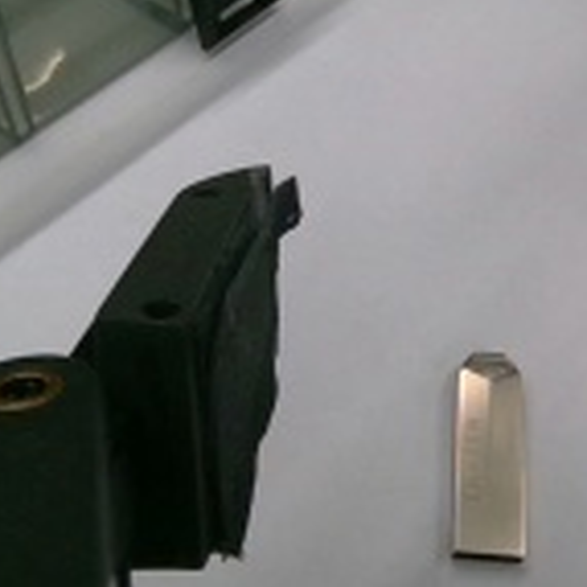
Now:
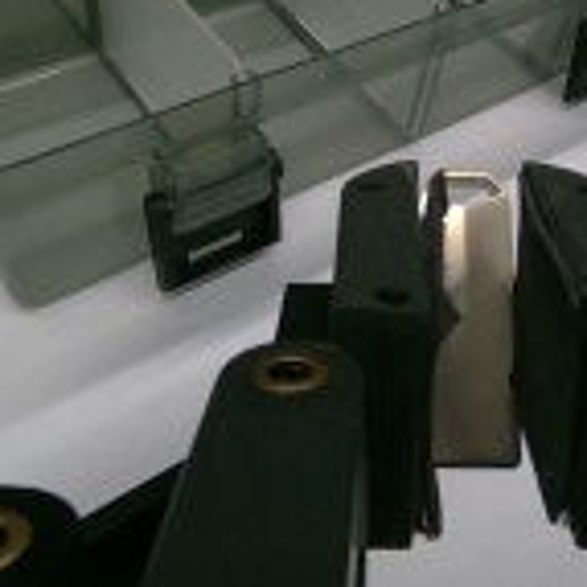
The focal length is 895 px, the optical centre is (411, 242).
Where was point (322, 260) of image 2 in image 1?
out of view
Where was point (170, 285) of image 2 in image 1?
out of view
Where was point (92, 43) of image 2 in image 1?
out of view
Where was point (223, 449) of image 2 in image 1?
on the gripper
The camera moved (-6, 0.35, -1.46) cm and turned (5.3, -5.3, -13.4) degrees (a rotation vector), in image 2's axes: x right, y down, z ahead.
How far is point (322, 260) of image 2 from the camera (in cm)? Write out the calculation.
Match in image 1: out of view, so can't triangulate
Depth by eye ≈ 19.1 cm
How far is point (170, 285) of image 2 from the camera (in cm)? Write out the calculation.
Match in image 1: out of view, so can't triangulate
Depth by eye ≈ 17.3 cm
